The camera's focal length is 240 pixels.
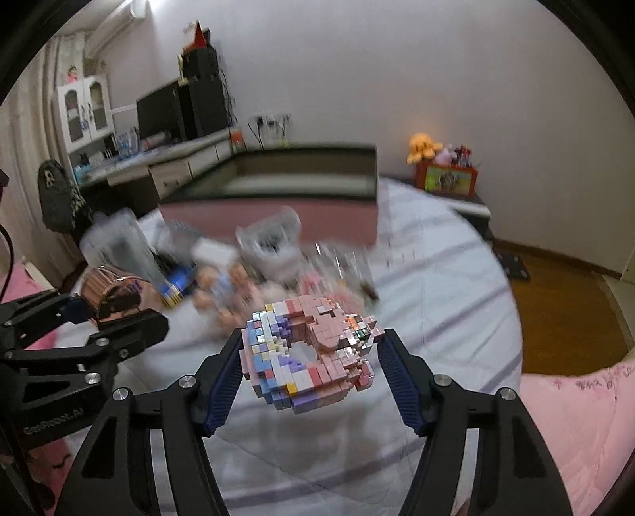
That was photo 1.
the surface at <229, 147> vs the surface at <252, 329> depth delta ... 45 in
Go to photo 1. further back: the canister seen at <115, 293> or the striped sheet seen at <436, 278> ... the striped sheet
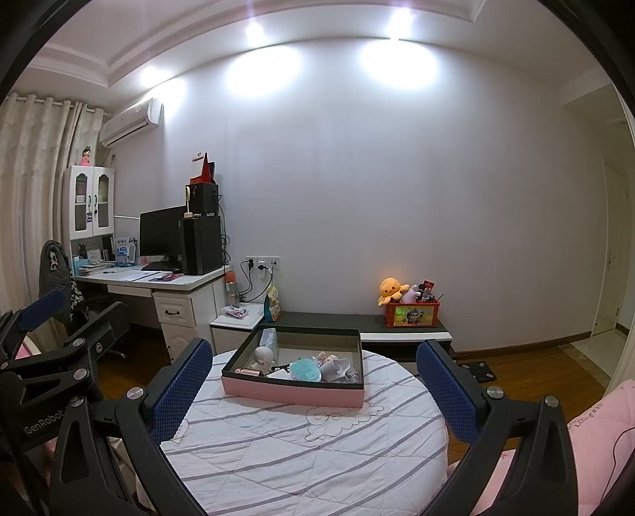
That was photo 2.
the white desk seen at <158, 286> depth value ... 47 in
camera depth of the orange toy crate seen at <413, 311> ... 53 in
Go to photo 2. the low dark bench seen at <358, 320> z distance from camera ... 60 in
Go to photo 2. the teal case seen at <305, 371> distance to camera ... 17 in
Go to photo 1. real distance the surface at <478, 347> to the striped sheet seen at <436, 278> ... 3 in
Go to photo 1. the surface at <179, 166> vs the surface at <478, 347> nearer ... the surface at <478, 347>
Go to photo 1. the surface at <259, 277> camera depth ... 8 in
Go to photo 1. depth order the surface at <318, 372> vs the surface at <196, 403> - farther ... the surface at <318, 372>
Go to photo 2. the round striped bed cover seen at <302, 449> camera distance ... 12 in
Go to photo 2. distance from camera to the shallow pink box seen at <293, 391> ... 16 in
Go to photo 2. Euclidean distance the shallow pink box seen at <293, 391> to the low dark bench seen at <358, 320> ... 46 in
